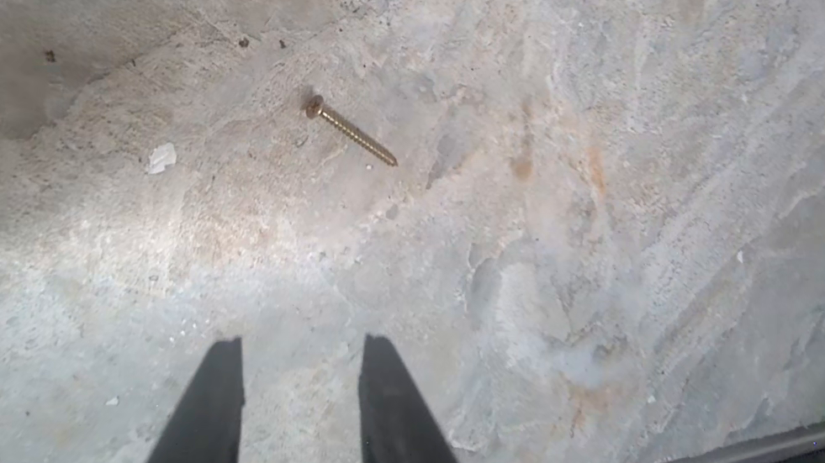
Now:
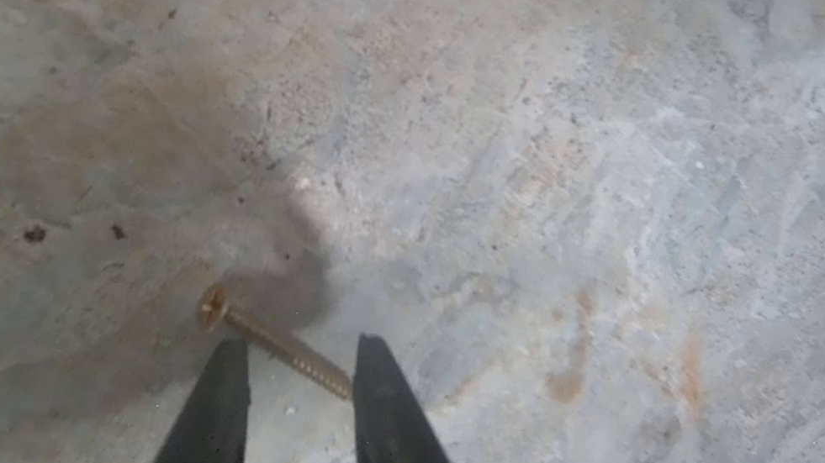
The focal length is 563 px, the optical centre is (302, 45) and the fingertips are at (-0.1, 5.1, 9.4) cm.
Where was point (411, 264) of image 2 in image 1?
[428, 76]
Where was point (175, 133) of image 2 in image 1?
out of view
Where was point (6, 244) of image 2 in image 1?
[230, 48]
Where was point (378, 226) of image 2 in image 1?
[410, 51]
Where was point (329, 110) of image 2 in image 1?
out of view
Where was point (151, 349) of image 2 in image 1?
[297, 118]
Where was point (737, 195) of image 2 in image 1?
[605, 45]
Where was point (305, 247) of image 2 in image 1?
[373, 61]
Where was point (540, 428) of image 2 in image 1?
[510, 198]
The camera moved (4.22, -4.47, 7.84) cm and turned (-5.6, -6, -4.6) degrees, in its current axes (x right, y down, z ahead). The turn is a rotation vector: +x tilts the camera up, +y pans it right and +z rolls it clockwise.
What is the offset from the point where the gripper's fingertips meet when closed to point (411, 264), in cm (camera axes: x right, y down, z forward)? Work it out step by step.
In image 1: (428, 76)
Lens distortion: small
Corrected for the turn = (428, 76) rotated by (5.6, 6, 4.6) degrees = (491, 34)
Shift in y = 34 - 264 = -230 px
Pixels from centre = 34 - 45 = -11 px
Depth = (focal length * move down - pixels from centre * move ahead) / shift = (563 * (-4.47) - (-11) * 7.84) / (-230) = (-2516.61 - (-86.24)) / (-230) = -2430.37 / (-230) = 10.6 cm
Right of the camera ~ 2.1 cm
Down from the camera ~ 3.8 cm
From the fingertips = (right, down, depth) - fingertips = (2.1, 3.8, 10.6) - (-0.1, 5.1, 9.4) = (2.2, -1.3, 1.2) cm
Would closing now pinch that exact spot? no
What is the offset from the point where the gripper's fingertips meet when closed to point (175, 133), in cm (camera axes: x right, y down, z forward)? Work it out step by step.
In image 1: out of view, so can't triangulate
Depth by eye ~ 9.0 cm
Right of the camera = (x - centre x) * depth / focal length = (175 - 302) * 9.0 / 563 = -2.0 cm
Down from the camera = (y - centre y) * depth / focal length = (133 - 45) * 9.0 / 563 = 1.4 cm
From the fingertips = (right, down, depth) - fingertips = (-2.0, 1.4, 9.0) - (-0.1, 5.1, 9.4) = (-1.9, -3.7, -0.4) cm
Would closing now pinch that exact spot? no
